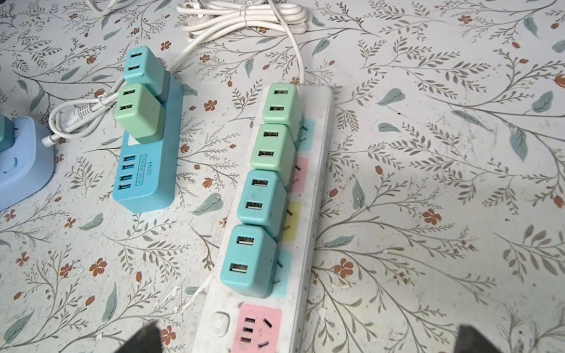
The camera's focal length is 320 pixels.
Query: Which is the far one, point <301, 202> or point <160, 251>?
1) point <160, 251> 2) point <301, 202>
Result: 1)
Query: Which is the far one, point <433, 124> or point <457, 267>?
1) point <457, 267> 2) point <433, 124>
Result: 2)
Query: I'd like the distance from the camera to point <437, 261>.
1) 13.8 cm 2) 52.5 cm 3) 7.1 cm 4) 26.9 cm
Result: 4)
